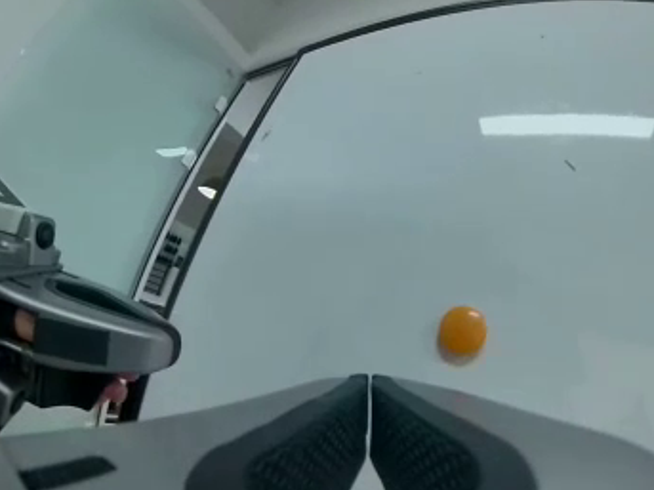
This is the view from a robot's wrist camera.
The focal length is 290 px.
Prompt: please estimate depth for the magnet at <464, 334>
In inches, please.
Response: 6.9 inches

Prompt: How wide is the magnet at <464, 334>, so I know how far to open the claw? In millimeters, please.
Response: 31 millimeters

